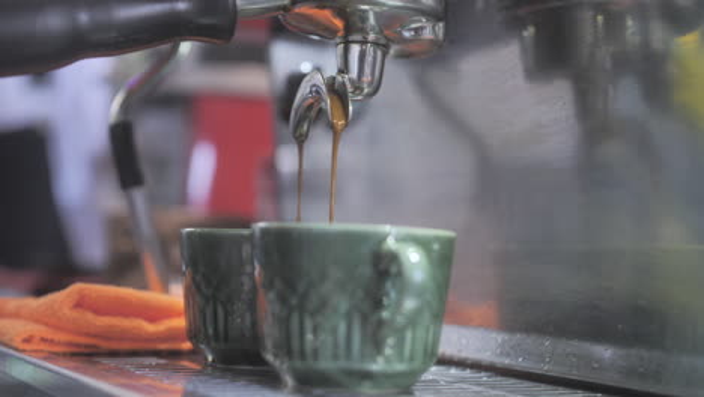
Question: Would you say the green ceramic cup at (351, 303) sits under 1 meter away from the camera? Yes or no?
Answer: Yes

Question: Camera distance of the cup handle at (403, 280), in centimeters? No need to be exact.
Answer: 45 centimeters

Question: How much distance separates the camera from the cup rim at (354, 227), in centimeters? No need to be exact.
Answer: 46 centimeters

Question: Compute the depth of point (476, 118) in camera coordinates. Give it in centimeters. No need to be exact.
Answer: 61 centimeters

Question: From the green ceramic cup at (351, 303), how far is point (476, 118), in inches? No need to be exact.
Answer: 7 inches

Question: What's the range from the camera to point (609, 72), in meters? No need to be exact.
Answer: 0.54 meters

